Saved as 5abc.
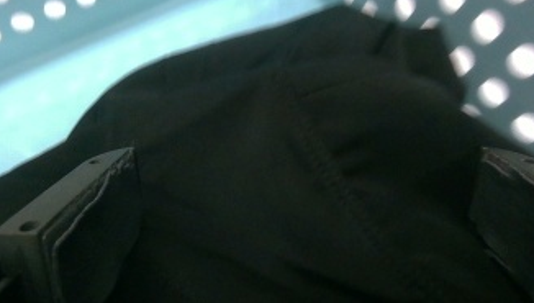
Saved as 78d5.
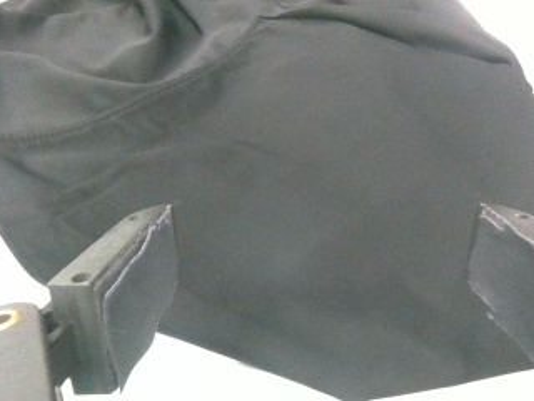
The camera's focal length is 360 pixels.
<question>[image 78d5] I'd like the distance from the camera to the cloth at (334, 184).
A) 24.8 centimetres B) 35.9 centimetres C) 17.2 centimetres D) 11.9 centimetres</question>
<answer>C</answer>
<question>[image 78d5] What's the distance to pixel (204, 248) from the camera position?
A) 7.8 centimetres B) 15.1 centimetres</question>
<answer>B</answer>
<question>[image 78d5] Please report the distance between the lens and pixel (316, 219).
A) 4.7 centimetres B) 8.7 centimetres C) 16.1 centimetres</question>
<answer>C</answer>
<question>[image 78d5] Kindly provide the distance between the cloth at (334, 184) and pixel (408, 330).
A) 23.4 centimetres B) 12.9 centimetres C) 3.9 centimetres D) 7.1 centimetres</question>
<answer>D</answer>
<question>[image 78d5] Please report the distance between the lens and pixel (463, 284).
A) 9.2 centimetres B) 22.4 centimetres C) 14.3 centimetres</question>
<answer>C</answer>
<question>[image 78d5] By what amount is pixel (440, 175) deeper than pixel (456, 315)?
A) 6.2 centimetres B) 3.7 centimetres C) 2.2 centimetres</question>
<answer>B</answer>
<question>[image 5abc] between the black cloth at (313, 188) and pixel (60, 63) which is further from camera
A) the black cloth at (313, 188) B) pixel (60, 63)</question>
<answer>B</answer>
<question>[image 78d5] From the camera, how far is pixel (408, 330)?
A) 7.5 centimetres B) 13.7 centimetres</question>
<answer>B</answer>
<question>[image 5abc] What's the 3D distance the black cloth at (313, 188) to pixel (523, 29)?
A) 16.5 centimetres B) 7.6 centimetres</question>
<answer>B</answer>
